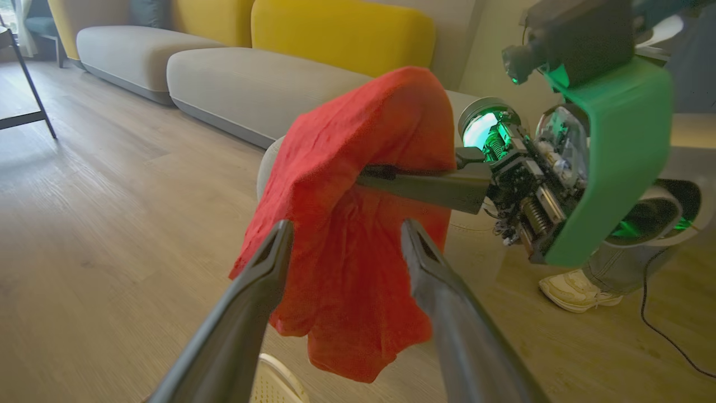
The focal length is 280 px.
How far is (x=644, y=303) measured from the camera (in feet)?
2.59

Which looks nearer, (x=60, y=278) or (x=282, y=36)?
(x=60, y=278)

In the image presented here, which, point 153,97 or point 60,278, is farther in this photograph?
point 153,97

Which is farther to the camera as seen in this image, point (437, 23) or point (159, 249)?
point (437, 23)

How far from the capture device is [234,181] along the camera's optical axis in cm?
107.8

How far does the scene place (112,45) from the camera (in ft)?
5.34

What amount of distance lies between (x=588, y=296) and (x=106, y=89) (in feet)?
8.84

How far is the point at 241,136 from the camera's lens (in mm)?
1280

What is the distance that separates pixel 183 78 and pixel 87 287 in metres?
1.10

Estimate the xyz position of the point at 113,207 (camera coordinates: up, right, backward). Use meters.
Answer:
(-0.050, -0.793, -0.876)

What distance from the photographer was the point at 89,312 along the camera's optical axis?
0.59m

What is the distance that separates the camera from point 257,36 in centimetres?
174.1

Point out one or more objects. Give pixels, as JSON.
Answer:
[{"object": "hanging cloth", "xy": [346, 168]}]

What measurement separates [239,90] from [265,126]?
19.4cm

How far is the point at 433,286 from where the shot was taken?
76 mm

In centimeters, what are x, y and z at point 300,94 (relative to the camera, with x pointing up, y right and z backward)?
(36.3, -20.2, -101.5)

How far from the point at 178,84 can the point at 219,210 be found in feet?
3.00

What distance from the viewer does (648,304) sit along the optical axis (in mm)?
796
